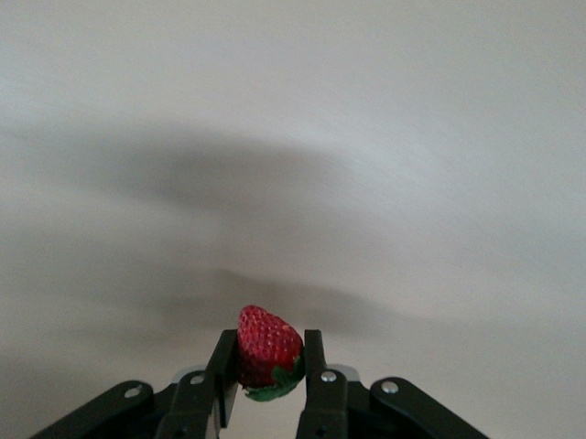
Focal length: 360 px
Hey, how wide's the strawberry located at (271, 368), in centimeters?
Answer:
2.5 cm.
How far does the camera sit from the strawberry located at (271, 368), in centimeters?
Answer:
13.2 cm.
